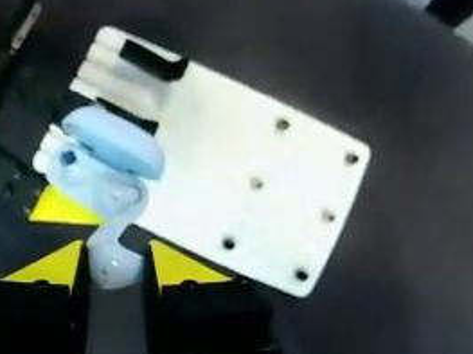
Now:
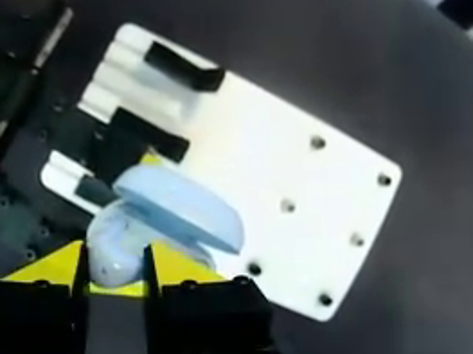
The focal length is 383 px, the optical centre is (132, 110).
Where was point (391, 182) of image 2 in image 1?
[359, 160]
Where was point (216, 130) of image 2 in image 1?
[184, 114]
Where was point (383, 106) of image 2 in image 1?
[347, 90]
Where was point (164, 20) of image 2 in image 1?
[140, 23]
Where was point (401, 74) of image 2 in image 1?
[365, 59]
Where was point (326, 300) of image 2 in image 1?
[302, 276]
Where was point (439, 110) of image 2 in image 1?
[406, 91]
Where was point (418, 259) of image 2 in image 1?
[395, 236]
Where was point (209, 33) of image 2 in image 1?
[178, 31]
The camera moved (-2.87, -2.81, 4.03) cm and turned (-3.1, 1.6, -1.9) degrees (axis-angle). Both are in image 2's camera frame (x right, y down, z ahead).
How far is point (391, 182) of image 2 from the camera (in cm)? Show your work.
Same point in image 1: (359, 160)
Lens distortion: too large to triangulate
Depth by eye ≈ 28.4 cm
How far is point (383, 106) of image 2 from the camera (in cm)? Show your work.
Same point in image 1: (347, 90)
Lens distortion: too large to triangulate
Depth by eye ≈ 30.0 cm
